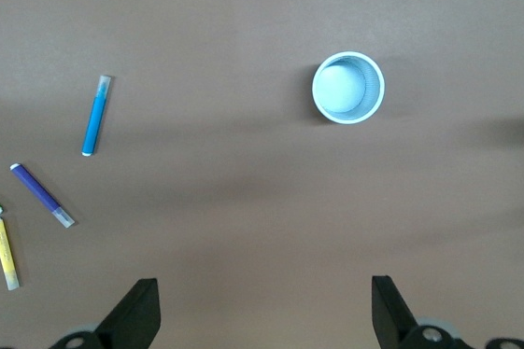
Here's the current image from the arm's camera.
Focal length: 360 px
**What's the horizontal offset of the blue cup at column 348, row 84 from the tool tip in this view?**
4.0 inches to the right

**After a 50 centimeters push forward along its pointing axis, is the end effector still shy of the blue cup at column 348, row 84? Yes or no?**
No

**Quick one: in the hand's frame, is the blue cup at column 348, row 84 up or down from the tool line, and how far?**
4.6 inches up

